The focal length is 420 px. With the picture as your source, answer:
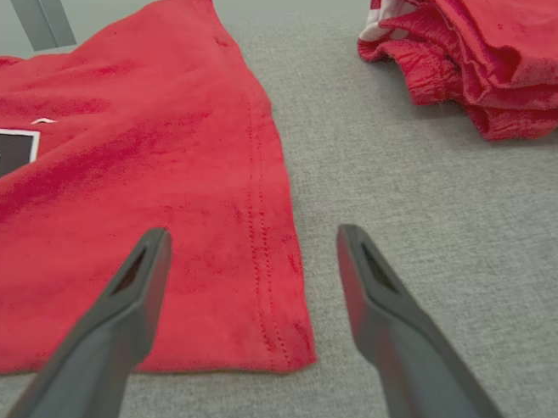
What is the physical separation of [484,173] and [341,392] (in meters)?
0.128

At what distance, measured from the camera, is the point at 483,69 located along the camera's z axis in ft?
0.643

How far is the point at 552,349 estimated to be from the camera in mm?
153

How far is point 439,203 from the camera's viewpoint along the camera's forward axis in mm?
197

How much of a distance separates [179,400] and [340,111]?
17.6cm

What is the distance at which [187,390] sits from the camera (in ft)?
0.469

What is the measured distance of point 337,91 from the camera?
0.263 meters

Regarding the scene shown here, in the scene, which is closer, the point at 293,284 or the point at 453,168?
the point at 293,284

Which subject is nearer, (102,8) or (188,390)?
(188,390)

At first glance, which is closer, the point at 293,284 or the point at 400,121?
the point at 293,284

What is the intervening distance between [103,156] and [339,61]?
17.4 centimetres

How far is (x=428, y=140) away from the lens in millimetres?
227

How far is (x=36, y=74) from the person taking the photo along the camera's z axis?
0.301 m

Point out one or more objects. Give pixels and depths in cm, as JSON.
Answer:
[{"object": "folded garment", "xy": [545, 63], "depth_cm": 18.4}]

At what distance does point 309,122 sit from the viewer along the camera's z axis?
0.241 m

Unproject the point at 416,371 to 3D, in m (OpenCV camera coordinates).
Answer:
(0.022, 0.026, 0.070)

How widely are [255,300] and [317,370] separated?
3.3cm

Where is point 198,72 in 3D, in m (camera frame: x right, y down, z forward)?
(-0.050, -0.085, 0.255)
